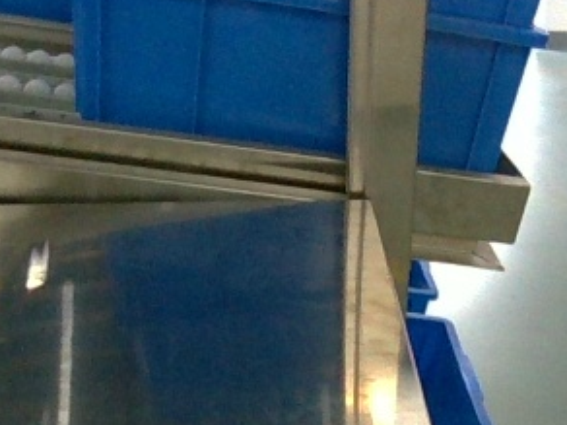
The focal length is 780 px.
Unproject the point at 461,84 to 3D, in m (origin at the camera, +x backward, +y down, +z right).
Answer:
(-0.823, -0.131, 0.184)

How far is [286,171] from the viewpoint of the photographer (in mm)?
824

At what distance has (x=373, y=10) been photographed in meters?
0.709

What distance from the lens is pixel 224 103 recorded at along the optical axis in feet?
2.786

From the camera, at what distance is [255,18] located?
2.661 feet

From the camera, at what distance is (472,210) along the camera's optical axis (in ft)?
2.765

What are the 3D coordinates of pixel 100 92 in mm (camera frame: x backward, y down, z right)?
(-851, -125, -194)

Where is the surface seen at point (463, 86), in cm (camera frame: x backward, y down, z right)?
(-82.4, -12.9, 18.6)

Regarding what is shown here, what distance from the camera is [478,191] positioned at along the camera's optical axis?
2.740 feet

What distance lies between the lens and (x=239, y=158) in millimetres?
820

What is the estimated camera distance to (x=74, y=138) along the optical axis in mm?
812

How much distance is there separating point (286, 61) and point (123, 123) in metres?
0.189

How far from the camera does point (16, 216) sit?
29.80 inches

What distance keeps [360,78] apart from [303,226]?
0.145 metres

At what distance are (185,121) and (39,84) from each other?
0.278 m

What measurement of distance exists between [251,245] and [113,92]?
0.887ft
